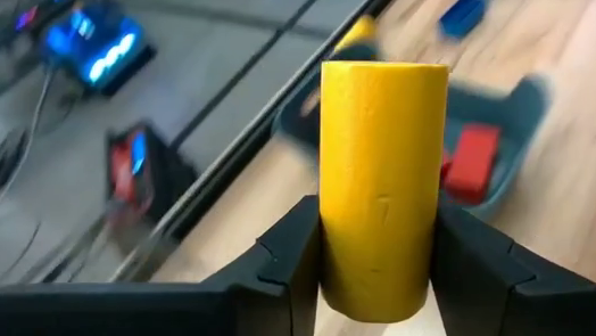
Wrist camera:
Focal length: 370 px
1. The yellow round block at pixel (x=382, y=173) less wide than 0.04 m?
yep
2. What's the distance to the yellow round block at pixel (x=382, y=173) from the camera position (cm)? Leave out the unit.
7.9
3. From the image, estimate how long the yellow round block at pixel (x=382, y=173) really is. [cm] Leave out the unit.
5.9
